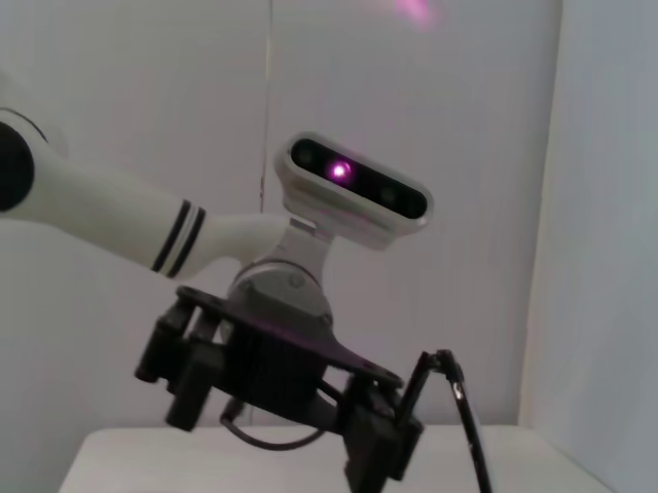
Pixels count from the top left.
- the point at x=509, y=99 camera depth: 835 mm
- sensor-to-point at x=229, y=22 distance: 733 mm
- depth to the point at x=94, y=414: 775 mm
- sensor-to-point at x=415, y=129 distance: 812 mm
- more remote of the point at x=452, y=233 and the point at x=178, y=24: the point at x=452, y=233
